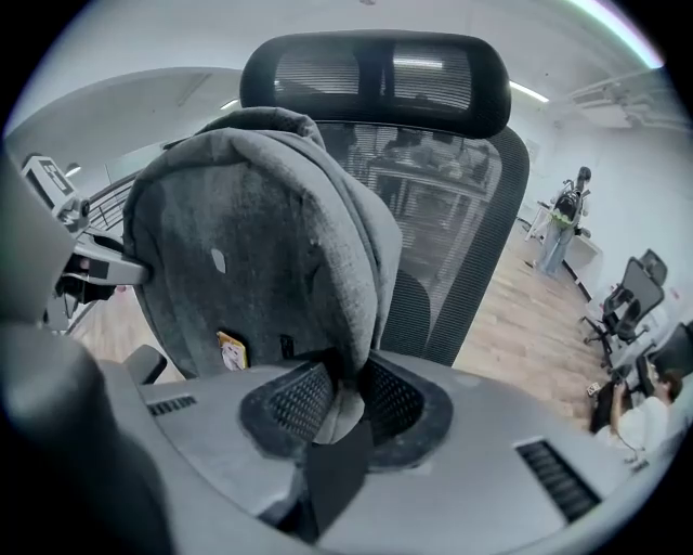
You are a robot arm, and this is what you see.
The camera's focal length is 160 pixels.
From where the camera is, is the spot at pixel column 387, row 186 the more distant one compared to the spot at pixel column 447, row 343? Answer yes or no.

No.

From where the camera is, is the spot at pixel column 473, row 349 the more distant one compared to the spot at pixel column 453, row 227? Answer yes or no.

Yes.

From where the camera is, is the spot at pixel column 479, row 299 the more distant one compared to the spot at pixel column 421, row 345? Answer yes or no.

No.

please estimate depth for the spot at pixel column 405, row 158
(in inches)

About 7.9 inches.

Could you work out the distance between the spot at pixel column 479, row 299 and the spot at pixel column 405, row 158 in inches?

About 9.8 inches.

